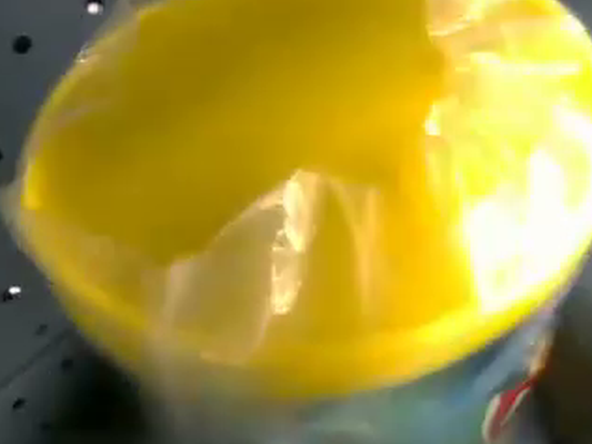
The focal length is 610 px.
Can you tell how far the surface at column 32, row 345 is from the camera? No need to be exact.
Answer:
25 cm
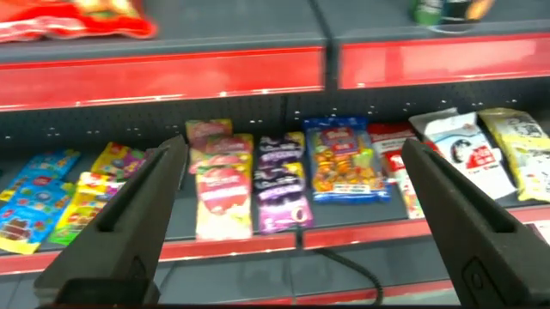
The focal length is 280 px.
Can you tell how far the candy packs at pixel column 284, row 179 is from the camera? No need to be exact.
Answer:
63 cm
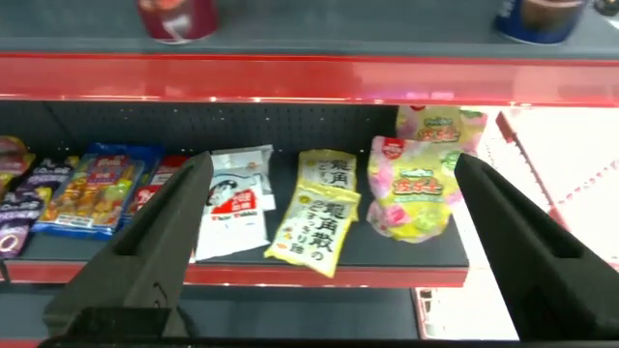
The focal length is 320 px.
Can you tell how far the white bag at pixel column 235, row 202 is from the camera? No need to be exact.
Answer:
63 cm
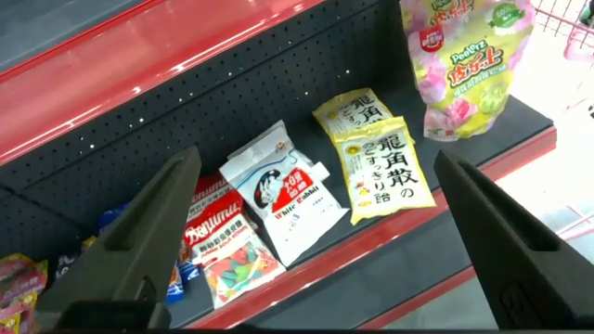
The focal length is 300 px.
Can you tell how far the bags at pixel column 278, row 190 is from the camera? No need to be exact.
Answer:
53 cm
